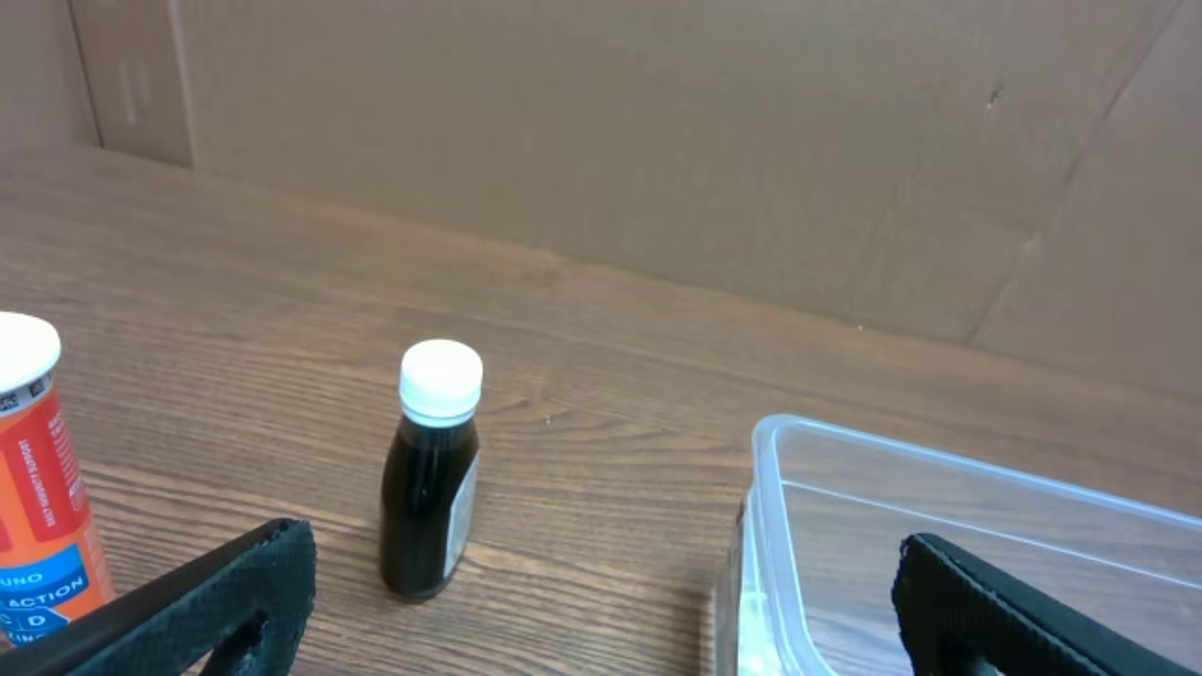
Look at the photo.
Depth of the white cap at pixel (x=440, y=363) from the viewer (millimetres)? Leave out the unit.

224

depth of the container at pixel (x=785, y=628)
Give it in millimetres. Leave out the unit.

180

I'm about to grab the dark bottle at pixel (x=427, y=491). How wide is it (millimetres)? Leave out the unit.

34

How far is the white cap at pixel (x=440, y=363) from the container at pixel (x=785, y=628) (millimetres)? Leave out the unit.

144

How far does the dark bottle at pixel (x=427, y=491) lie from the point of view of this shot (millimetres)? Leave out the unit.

231

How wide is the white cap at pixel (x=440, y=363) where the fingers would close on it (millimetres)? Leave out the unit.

28

